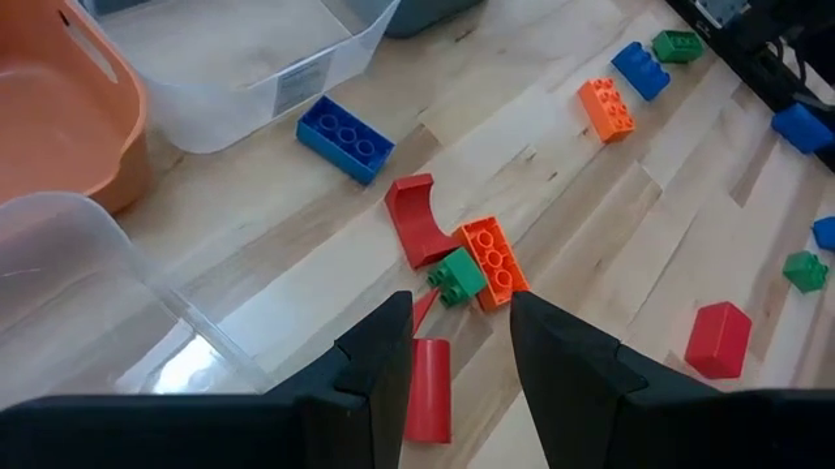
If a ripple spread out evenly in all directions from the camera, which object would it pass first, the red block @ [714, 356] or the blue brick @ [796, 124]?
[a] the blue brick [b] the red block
b
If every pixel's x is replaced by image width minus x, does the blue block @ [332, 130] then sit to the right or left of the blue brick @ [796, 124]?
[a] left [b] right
b
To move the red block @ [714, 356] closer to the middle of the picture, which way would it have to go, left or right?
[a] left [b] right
a
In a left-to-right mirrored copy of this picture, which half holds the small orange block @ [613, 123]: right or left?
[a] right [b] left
b
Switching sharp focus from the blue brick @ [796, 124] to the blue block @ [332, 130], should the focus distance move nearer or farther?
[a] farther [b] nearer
b
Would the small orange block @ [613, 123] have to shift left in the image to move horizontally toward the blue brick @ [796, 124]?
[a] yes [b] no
b
